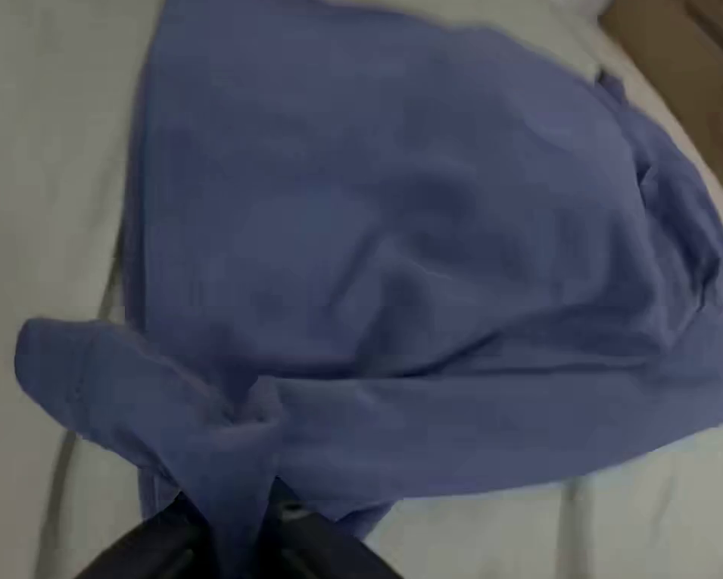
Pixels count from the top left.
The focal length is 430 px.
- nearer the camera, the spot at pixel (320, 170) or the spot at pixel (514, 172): the spot at pixel (320, 170)
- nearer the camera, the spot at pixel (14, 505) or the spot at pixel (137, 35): the spot at pixel (14, 505)
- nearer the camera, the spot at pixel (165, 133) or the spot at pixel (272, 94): the spot at pixel (165, 133)
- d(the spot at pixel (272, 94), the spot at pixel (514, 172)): 138 millimetres
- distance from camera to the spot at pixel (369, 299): 178 millimetres
